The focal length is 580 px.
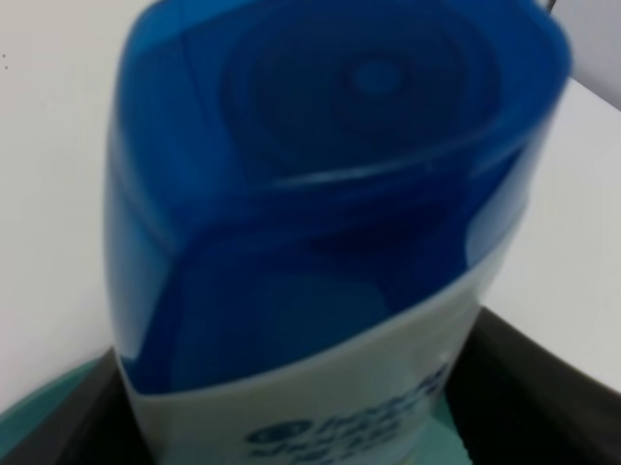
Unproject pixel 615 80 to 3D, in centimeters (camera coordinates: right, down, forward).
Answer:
(14.3, -7.2, 27.4)

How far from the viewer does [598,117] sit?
10.17 inches

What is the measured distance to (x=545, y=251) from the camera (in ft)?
0.707

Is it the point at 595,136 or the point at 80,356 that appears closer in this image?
the point at 80,356

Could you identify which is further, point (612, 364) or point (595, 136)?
point (595, 136)

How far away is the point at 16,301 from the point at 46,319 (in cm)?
1.3

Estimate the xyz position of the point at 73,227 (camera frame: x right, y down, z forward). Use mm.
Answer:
(-86, -3, 215)

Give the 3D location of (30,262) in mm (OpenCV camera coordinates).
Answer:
(-96, 9, 206)

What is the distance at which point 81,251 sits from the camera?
0.209m

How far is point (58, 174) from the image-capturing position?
230 mm

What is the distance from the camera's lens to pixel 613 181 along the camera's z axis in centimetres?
23.6

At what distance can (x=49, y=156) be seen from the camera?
0.235 m

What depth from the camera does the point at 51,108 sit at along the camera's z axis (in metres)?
0.251

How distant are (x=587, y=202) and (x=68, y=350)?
19.6cm

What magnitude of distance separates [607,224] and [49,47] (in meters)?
0.253

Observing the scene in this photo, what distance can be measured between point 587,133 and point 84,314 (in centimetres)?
21.3

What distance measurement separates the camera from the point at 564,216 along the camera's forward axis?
0.225 meters

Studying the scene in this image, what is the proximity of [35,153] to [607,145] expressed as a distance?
23.5cm

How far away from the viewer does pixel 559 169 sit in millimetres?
240

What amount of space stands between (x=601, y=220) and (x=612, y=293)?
0.107ft
